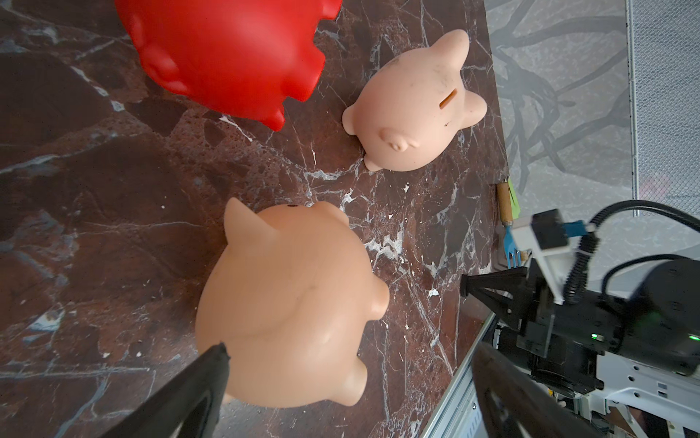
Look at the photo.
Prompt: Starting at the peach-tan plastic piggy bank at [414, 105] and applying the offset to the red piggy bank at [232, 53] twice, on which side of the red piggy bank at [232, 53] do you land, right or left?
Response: Left

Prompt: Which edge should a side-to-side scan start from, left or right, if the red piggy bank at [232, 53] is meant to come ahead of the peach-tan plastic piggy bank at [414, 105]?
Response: Left

